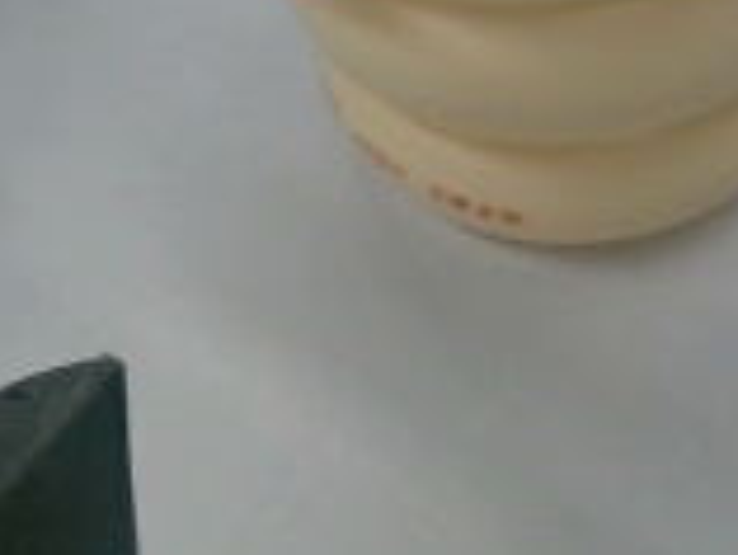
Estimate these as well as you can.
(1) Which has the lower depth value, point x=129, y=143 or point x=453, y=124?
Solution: Point x=453, y=124 is the nearer one.
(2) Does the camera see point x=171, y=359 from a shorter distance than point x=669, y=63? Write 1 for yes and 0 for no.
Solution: 0
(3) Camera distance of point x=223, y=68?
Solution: Point x=223, y=68 sits about 24.0 cm away.
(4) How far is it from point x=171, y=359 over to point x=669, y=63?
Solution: About 11.3 cm apart.
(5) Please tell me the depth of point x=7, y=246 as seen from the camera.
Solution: Depth: 23.0 cm.
